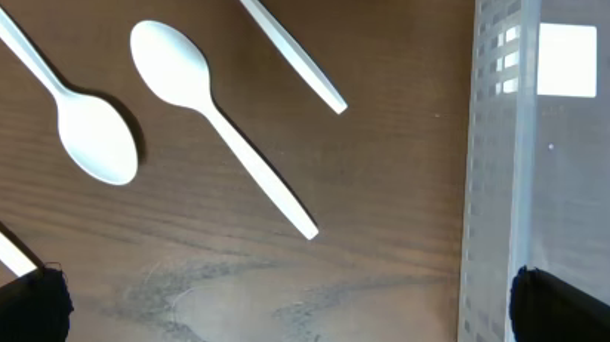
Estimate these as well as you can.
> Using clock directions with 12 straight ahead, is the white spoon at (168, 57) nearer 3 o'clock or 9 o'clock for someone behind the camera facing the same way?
9 o'clock
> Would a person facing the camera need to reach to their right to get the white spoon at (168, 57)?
yes
